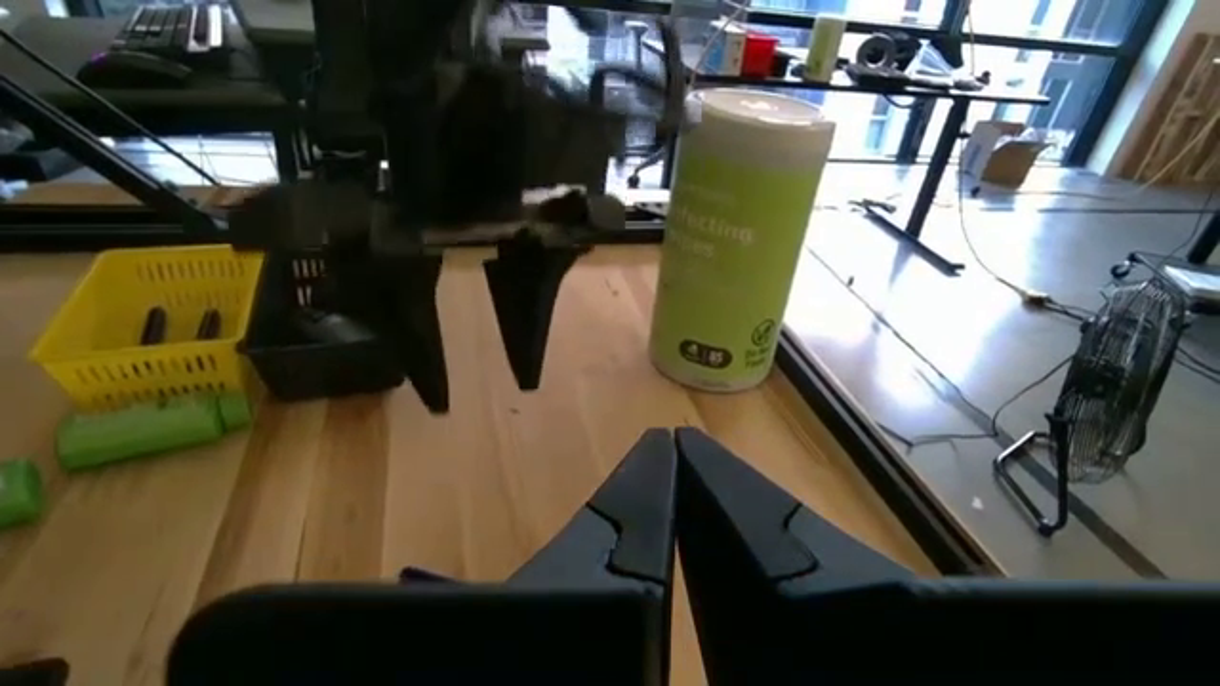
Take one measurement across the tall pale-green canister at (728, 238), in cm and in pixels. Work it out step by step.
Physical size ≈ 10.0 cm
Edge pixels: (665, 225), (799, 254)
Size in the image = √((799 − 665)² + (254 − 225)²) = 137 px
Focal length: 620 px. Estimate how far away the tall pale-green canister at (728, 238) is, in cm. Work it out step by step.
Depth = focal length × physical size ÷ size in the image = 620 × 10.0 ÷ 137 = 45.3 cm
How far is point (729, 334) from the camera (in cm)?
46.8
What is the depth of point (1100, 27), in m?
4.036
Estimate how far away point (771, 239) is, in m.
0.428
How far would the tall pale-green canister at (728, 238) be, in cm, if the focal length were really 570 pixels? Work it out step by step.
Depth = focal length × physical size ÷ size in the image = 570 × 10.0 ÷ 137 = 41.6 cm
